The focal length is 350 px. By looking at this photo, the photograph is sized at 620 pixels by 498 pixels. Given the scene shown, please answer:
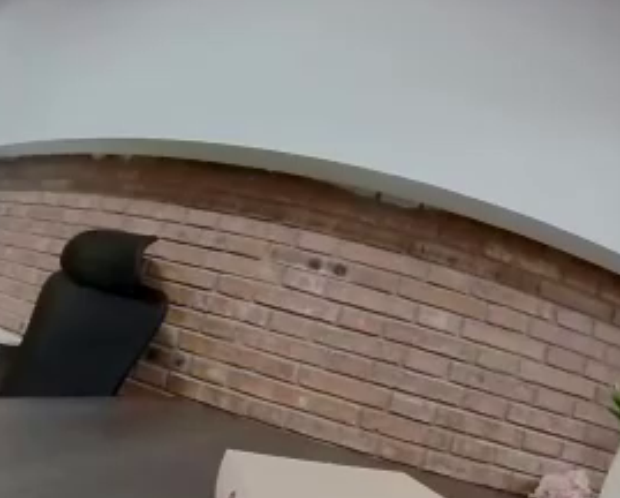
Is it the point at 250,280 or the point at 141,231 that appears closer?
the point at 250,280

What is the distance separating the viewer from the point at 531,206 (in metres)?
0.795

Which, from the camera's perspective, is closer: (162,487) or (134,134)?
(162,487)

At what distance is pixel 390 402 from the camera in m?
0.793

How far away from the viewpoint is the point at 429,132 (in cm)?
92.6

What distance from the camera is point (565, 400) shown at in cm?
69.5

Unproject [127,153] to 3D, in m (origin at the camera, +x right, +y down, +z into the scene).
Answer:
(-0.624, -0.354, 1.253)

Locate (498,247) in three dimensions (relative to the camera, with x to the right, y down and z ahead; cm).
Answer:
(51.5, -3.0, 90.3)

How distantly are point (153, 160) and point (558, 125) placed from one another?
1272 mm

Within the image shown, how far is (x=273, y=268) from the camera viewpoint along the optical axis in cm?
100.7

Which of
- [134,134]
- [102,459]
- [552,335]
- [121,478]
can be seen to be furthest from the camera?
[134,134]

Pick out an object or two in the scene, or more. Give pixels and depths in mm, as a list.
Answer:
- black office chair (95, 312): 942 mm

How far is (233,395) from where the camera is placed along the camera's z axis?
2.907 ft

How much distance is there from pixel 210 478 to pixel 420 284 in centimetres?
70.0

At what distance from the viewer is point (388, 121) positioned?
3.157 ft

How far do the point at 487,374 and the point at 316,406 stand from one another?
1.500ft

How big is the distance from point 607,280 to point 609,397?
35.2 centimetres

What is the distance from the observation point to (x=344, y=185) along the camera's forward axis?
3.383 feet
